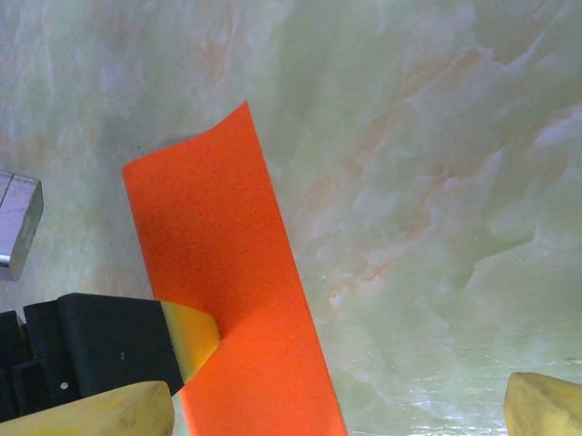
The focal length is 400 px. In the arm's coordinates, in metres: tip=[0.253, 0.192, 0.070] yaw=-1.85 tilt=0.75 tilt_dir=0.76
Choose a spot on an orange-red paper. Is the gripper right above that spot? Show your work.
Orange-red paper: at (262, 413)
Going straight down, the gripper lands at: (443, 332)
Error right in the image ≈ -0.095 m
Error up in the image ≈ -0.060 m
Image right, in the arm's axes = (cos(yaw), sin(yaw)) = (cos(-1.85), sin(-1.85)) = (-0.276, -0.961)
Image up, in the arm's axes = (-sin(yaw), cos(yaw)) = (0.961, -0.276)
Move = error right · image right + error up · image up = -0.095 · (-0.276, -0.961) + (-0.060) · (0.961, -0.276) = (-0.031, 0.108) m
New position = tip + move = (0.253, 0.192) + (-0.031, 0.108) = (0.222, 0.300) m
Distance to move = √((-0.031)² + 0.108²) = 0.112 m
Lined up (within 0.02 m)? 0.112 ≥ 0.02, so no
